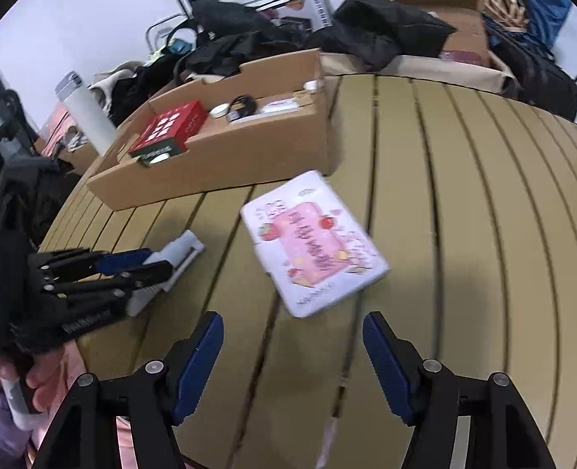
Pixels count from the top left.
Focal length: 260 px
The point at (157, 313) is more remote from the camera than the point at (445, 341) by 3 inches.
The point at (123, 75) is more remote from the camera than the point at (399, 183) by 15 inches.
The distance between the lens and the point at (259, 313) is 7 inches.
